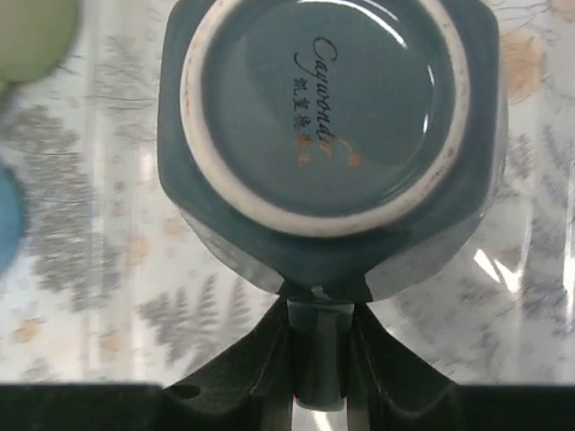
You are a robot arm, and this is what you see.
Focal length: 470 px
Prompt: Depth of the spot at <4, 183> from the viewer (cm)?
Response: The camera is 29.4 cm from the spot at <4, 183>.

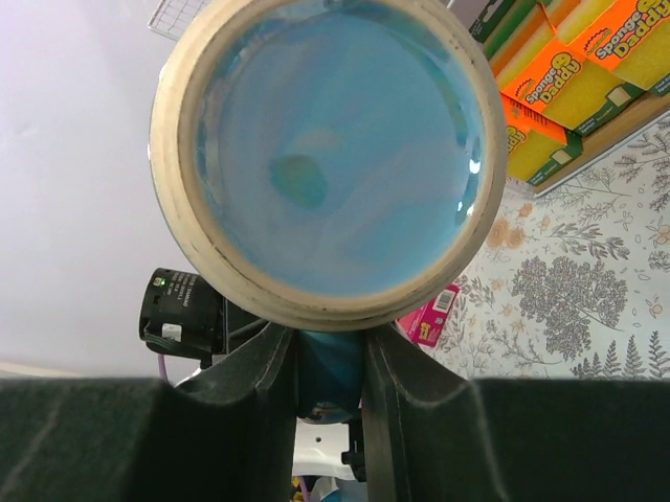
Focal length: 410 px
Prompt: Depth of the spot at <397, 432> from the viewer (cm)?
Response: The camera is 6.4 cm from the spot at <397, 432>.

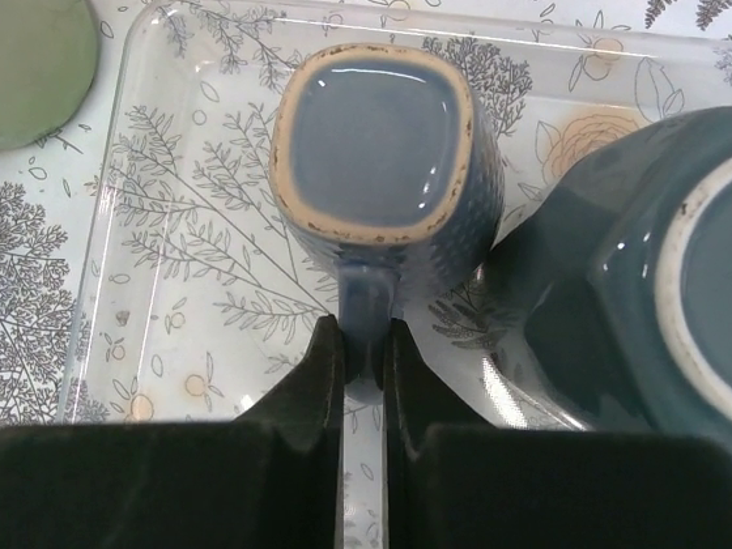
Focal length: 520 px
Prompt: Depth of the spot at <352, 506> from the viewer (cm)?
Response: The camera is 19.1 cm from the spot at <352, 506>.

